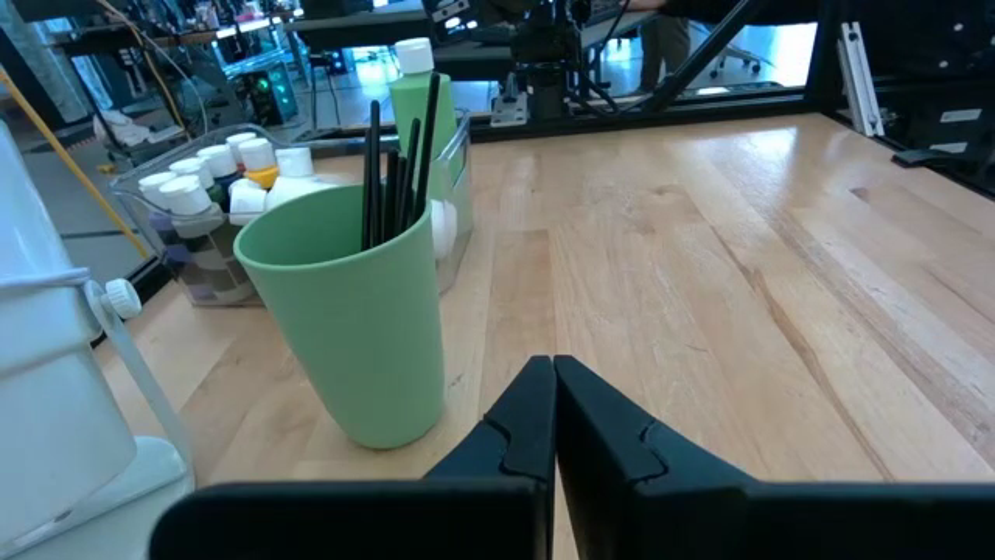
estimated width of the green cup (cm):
7.7
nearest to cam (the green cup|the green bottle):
green cup
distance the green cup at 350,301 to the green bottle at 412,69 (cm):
14.7
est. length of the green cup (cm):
13.7
